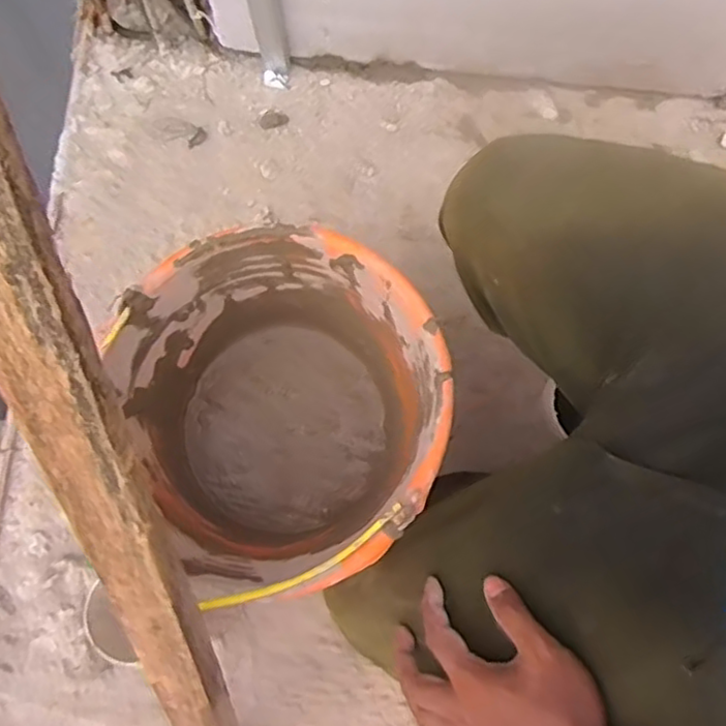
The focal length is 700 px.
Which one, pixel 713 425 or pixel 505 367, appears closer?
pixel 713 425

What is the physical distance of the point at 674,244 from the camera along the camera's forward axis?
0.492 metres

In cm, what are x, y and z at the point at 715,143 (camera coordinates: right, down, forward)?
(41.8, -26.1, 82.7)

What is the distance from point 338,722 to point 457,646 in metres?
0.266

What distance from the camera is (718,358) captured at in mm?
483

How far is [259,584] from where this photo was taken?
529 mm

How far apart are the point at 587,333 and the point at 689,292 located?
76 mm

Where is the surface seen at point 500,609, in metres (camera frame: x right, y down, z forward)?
(0.099, 0.177, 0.501)

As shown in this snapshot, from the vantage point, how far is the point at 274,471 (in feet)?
2.365

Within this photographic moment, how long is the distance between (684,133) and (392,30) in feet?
1.198

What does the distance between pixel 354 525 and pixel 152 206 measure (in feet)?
1.474

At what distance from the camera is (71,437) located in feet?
0.913

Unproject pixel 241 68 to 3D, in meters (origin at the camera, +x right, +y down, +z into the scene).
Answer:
(-0.148, -0.358, 0.847)

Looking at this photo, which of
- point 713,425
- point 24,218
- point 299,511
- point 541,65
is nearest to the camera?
point 24,218

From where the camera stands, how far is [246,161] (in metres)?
0.825

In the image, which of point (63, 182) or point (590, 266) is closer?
point (590, 266)

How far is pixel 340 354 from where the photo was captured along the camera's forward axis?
741 mm

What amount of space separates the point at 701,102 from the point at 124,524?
2.713 feet

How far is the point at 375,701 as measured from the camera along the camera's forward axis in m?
0.717

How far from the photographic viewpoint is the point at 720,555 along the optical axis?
0.464 metres

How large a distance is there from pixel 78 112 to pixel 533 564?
726 mm

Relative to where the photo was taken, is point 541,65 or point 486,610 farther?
point 541,65

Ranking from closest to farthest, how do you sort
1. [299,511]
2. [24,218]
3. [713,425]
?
[24,218] → [713,425] → [299,511]
